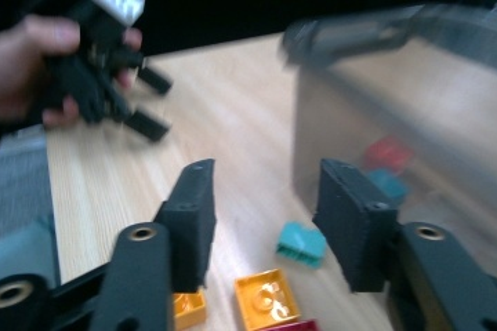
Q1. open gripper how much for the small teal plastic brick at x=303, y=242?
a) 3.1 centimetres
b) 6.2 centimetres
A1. a

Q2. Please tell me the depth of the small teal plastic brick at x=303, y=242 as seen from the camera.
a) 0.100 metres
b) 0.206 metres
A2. b

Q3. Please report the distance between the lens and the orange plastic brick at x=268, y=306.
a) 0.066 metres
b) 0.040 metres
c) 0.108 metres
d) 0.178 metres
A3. d

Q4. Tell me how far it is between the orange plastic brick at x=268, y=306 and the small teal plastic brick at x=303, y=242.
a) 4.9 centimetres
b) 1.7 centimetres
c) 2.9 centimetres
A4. a

